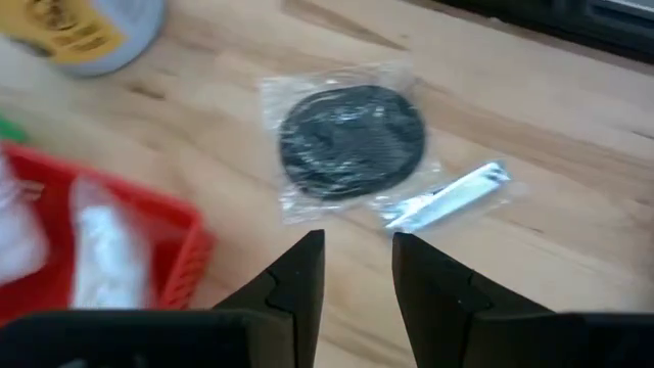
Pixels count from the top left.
**Taking min over x of the image's centre point and the red basket at pixel x=39, y=292, which would be picked, the object or the centre?**
the object

**Suppose the red basket at pixel x=39, y=292 gets bumped leftward in the photo. Does that move it toward the centre?**
no

